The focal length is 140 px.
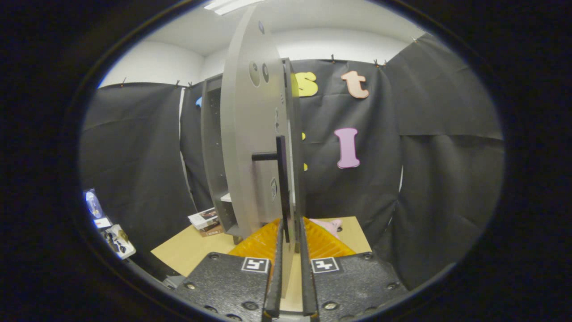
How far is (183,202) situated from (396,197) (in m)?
1.65

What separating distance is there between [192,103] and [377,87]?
1449mm

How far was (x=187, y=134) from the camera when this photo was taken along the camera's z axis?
37.54 inches

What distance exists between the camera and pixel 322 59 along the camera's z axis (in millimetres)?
749

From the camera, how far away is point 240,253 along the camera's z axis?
79mm

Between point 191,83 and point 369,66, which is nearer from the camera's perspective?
point 369,66

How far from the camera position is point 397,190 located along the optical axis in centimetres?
77.8

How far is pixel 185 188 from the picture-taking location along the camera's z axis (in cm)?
95.3

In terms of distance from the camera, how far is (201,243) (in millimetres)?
576

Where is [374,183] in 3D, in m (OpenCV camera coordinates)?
(0.544, 0.151, 0.811)

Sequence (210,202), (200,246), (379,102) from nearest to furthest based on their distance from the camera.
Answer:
(200,246) → (379,102) → (210,202)

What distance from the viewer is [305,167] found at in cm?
86.9

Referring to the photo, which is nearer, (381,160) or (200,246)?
(200,246)

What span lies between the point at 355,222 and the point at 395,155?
1.812 feet

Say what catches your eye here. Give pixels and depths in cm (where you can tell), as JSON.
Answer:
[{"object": "wooden table", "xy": [192, 247], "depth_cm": 51.0}, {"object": "black bar handle", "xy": [281, 179]}, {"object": "grey shoe cabinet", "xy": [211, 156], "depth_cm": 53.3}, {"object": "pink shoe", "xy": [329, 224], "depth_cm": 58.3}]

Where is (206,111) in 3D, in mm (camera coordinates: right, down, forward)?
(-339, -240, 476)

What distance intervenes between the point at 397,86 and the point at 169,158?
1.80 meters

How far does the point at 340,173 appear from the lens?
843 mm
